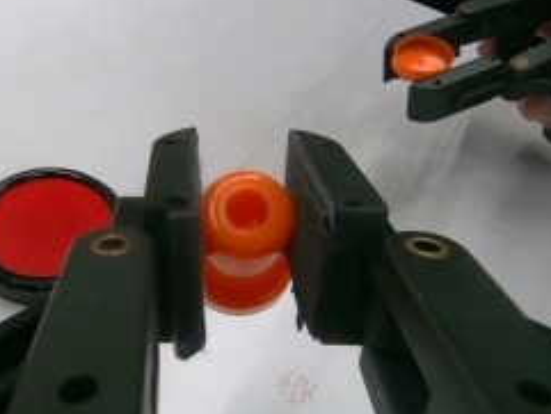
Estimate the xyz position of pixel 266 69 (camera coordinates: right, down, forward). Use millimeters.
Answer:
(-8, -95, 349)

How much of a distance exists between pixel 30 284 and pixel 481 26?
0.807 ft

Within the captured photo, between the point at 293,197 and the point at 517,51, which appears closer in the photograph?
the point at 293,197

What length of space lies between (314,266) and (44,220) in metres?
0.157

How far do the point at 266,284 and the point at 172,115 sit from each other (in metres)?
0.207

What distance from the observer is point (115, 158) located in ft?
0.841

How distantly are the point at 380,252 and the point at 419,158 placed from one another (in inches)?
9.89

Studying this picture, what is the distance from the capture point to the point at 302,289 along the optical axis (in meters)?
0.095

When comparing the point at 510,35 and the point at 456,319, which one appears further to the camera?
the point at 510,35

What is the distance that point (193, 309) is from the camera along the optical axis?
0.273ft

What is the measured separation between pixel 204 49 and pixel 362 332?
0.298m

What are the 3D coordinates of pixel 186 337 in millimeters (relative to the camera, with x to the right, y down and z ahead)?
(-16, 23, 84)

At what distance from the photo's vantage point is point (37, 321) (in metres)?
0.072

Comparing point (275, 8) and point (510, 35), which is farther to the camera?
point (275, 8)

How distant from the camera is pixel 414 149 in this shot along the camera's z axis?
1.078 ft

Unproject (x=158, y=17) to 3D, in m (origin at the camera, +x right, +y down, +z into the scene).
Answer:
(-0.087, -0.140, 0.361)

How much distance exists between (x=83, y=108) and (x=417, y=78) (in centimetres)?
17.9

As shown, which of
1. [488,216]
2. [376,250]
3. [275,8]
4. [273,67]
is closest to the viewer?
[376,250]

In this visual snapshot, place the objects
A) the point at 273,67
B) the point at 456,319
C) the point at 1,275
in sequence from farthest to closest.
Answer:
1. the point at 273,67
2. the point at 1,275
3. the point at 456,319

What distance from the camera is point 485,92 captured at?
241mm

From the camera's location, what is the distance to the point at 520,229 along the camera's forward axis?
30.2cm

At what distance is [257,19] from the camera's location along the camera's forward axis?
39.3 centimetres

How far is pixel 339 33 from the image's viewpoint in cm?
40.9
